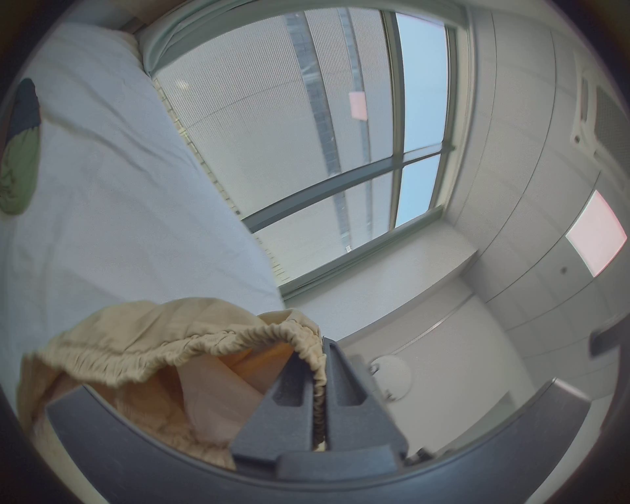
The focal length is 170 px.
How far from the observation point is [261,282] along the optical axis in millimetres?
1074

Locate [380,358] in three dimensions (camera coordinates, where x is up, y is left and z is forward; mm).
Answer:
(-1499, -920, 2084)

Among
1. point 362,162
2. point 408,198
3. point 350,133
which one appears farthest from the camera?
point 408,198

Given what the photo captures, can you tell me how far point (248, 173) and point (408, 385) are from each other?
3.06m

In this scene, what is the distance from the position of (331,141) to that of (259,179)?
662 mm

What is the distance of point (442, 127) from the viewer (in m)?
1.46

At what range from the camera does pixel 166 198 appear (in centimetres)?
45.3

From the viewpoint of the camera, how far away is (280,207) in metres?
1.43

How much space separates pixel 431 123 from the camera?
4.562ft

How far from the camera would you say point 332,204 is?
5.385 feet

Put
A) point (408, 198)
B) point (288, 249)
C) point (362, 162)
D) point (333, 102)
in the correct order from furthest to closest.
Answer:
point (408, 198) → point (288, 249) → point (362, 162) → point (333, 102)

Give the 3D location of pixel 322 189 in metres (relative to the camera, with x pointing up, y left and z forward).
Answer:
(0.557, -0.064, 1.447)

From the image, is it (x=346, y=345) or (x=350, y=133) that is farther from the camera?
(x=346, y=345)

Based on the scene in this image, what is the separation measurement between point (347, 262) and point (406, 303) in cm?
88.4

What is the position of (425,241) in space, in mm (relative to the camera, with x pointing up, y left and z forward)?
(159, -1619, 2226)

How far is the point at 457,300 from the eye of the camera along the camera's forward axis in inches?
87.25

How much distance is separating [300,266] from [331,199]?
3.032 feet

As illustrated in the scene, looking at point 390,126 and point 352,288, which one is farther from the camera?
point 352,288

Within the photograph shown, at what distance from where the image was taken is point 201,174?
830 millimetres

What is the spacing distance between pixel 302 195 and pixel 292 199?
0.302 ft

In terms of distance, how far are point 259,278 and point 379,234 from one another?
6.161ft

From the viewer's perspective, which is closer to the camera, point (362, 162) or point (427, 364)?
point (362, 162)

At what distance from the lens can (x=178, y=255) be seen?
42.5 centimetres
